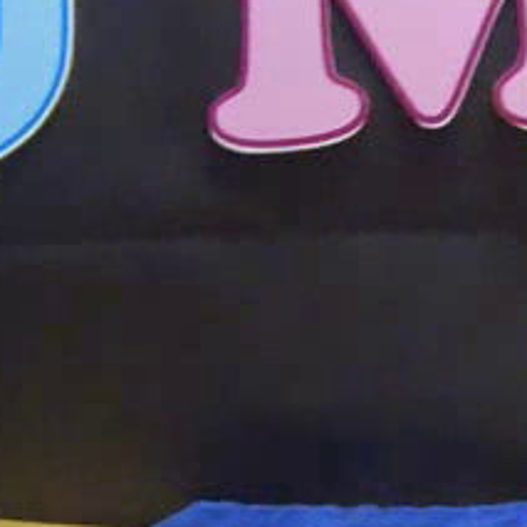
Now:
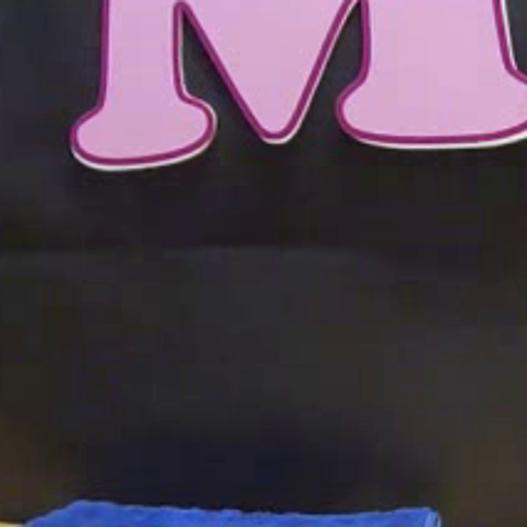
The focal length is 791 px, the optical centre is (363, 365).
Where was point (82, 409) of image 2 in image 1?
[212, 404]
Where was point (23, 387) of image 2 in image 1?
[145, 382]
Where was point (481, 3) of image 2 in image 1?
out of view
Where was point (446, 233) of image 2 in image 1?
out of view
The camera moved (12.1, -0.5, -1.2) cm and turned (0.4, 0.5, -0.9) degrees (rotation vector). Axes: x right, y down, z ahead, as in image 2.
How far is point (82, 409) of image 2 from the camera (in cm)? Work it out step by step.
In image 1: (212, 404)
Lens distortion: too large to triangulate
Depth ≈ 70.6 cm
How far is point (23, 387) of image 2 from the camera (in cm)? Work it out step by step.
In image 1: (145, 382)
Lens distortion: too large to triangulate
Depth ≈ 70.5 cm
